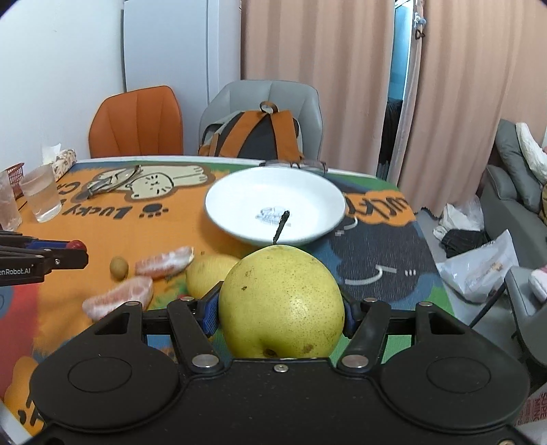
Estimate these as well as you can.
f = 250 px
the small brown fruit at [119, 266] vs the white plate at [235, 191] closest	The small brown fruit
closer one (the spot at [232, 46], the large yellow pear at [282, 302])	The large yellow pear at [282, 302]
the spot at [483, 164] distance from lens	1.413 m
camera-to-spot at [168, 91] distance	0.966 m
